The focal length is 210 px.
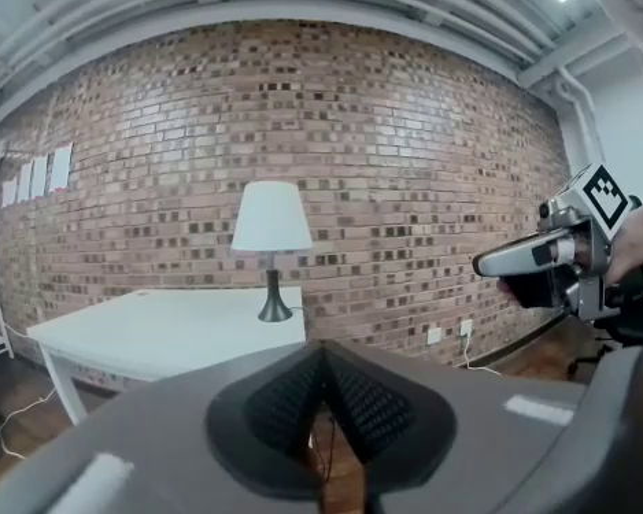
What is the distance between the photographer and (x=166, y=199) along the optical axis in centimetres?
82.1

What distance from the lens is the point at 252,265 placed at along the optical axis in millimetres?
913

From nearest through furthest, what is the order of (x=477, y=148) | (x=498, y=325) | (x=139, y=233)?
(x=139, y=233)
(x=477, y=148)
(x=498, y=325)

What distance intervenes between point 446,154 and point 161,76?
1.734m

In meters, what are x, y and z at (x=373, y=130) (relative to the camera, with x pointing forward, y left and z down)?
(0.944, -0.274, -0.654)

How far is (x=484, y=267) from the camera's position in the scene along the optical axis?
18.4 centimetres

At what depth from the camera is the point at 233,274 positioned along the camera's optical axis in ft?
2.962

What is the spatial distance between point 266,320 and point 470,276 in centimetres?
119.6

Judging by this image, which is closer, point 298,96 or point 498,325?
point 298,96

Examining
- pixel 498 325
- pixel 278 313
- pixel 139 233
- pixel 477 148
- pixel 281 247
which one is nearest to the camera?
pixel 281 247

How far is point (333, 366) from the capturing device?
9.9 centimetres

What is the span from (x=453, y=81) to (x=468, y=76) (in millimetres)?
229

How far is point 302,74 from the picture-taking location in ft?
2.821

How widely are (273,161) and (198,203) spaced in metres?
0.405

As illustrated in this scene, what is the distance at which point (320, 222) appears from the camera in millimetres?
942

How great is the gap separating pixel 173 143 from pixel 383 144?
1.070m

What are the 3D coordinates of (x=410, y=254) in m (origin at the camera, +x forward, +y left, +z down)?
(1.026, -0.462, -0.010)

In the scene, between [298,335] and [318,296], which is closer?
[298,335]

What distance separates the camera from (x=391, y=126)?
0.956m

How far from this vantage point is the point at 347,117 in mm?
917

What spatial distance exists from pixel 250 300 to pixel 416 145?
1128 millimetres

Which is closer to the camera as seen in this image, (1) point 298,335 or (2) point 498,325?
(1) point 298,335

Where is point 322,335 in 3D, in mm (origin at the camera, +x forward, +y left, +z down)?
(988, -7, 384)
